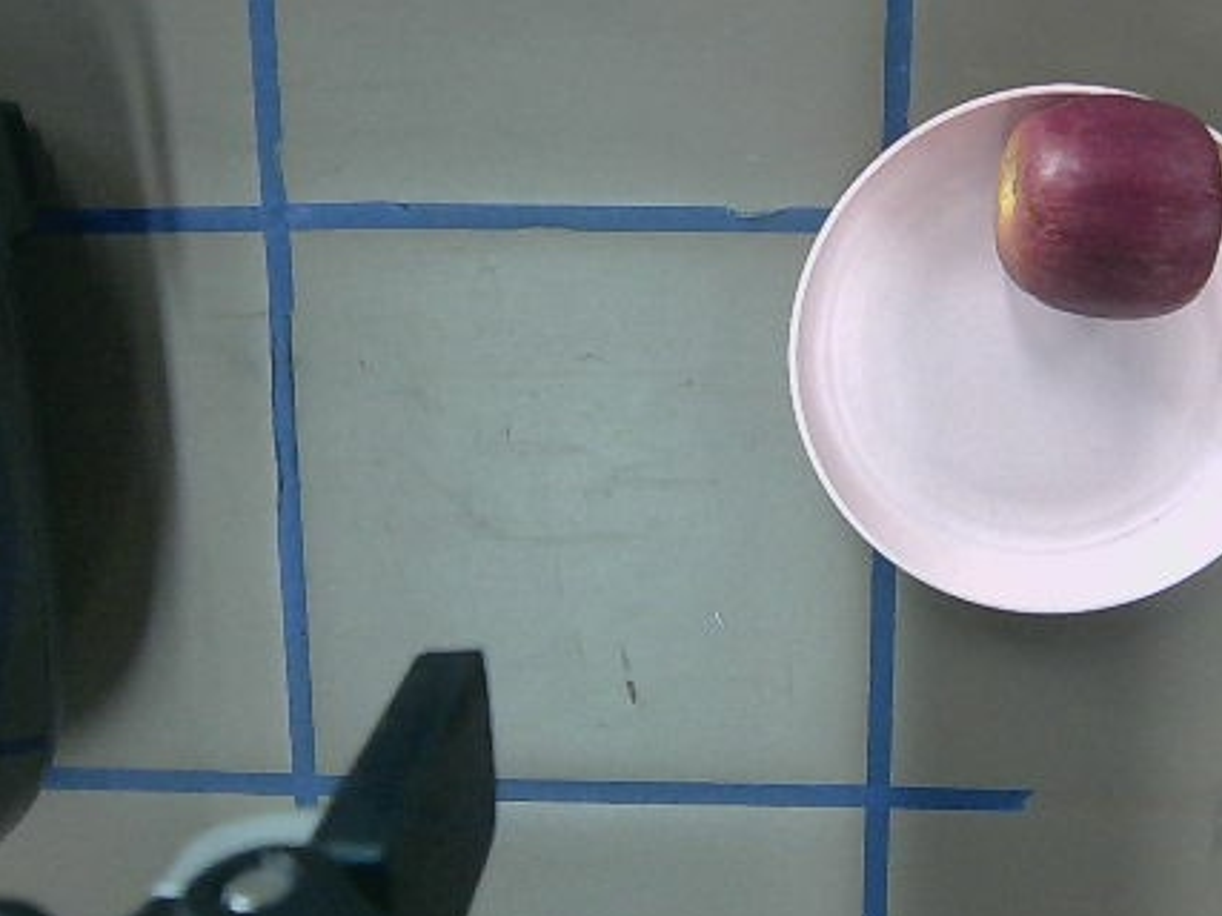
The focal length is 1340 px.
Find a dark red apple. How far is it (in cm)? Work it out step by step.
Position in the image: (1108, 176)
Endpoints: (1110, 95), (1110, 316)
Apparent size = 316 − 95 = 221 px
True size ≈ 7.4 cm
Distance from the camera = focal length × true size / apparent size = 1340 × 7.4 / 221 = 44.9 cm
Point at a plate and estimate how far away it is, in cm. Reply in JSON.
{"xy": [1040, 459], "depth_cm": 52.3}
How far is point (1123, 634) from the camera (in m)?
0.541
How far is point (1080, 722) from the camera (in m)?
0.548
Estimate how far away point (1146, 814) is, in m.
0.554
